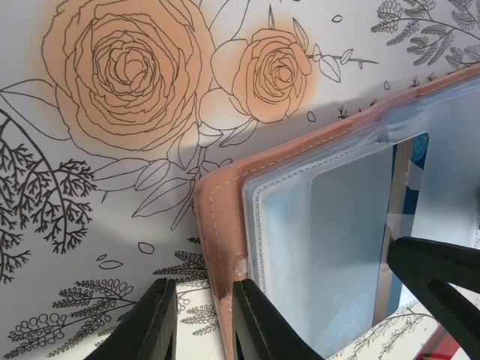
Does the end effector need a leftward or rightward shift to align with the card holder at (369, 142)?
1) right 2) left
1) right
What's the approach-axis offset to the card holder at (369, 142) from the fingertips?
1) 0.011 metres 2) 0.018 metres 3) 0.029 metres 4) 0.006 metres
3) 0.029 metres
